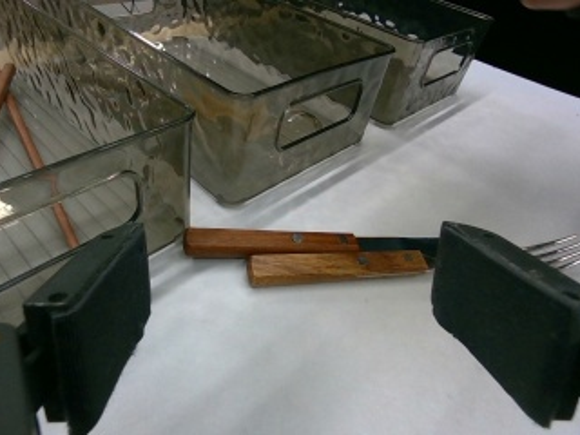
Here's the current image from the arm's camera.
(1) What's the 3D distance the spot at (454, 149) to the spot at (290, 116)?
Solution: 14.4 centimeters.
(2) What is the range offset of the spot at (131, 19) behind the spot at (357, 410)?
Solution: 21.8 centimeters.
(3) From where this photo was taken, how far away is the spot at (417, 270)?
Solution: 22.2 centimeters.
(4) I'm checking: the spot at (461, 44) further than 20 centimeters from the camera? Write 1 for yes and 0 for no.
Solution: 1
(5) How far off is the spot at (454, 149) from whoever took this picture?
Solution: 35.1 centimeters.
